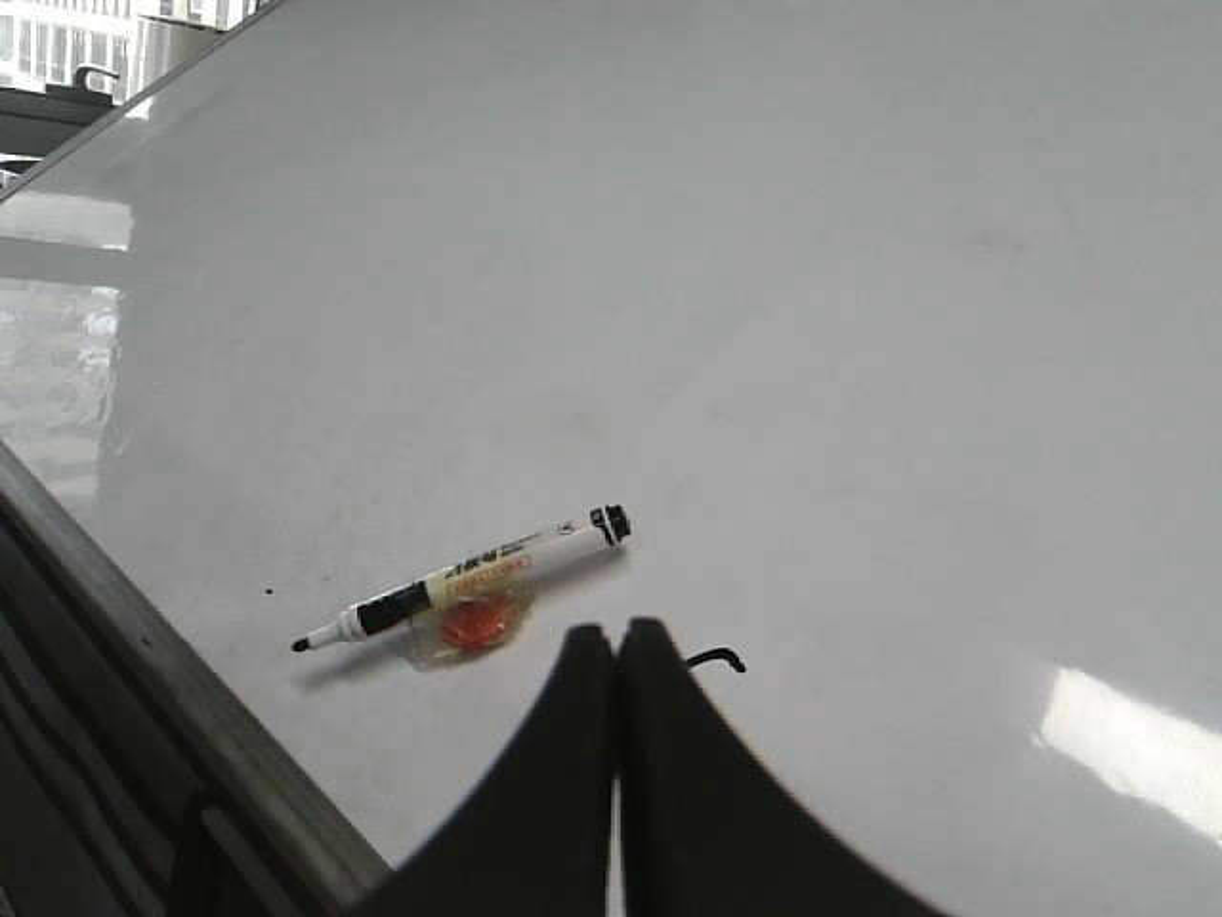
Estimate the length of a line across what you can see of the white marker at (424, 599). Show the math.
True span ≈ 14.5 cm
Edges: (294, 651), (626, 520)
Apparent span = √((626 - 294)² + (651 - 520)²) = 357 px
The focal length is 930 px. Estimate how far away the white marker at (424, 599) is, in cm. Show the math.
Distance from the camera = focal length × true span / apparent span = 930 × 14.5 / 357 = 37.8 cm
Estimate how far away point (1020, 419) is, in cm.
35.2
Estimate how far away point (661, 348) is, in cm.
43.7
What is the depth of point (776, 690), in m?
0.316
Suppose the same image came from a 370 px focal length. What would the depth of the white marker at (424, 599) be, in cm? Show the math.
Distance from the camera = focal length × true span / apparent span = 370 × 14.5 / 357 = 15.0 cm
